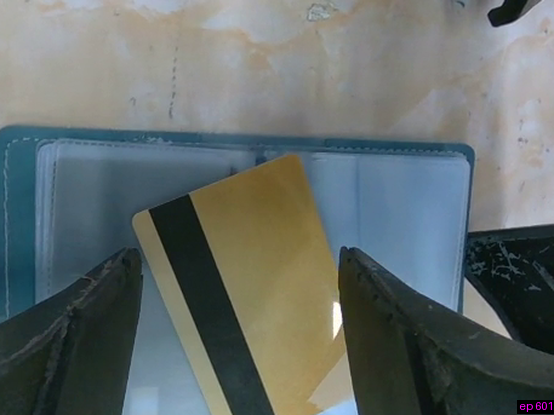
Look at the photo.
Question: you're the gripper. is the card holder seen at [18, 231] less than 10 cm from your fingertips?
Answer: yep

